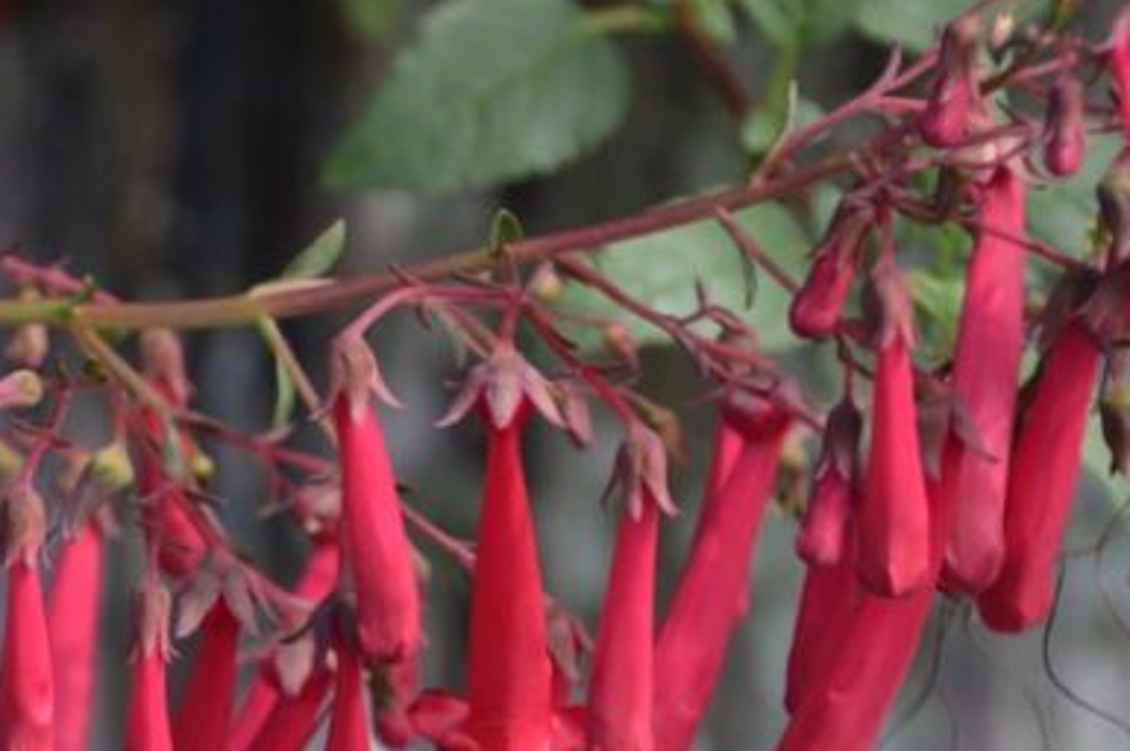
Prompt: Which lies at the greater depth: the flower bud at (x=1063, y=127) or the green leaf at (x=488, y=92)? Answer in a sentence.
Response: The green leaf is deeper.

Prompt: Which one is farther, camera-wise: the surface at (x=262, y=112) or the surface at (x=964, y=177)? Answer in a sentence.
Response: The surface at (x=262, y=112) is further away.

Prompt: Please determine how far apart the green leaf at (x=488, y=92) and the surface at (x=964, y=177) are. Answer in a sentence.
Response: They're about 10.9 cm apart.

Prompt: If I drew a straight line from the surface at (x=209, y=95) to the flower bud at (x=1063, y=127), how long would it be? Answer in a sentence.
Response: It's about 25.8 cm.

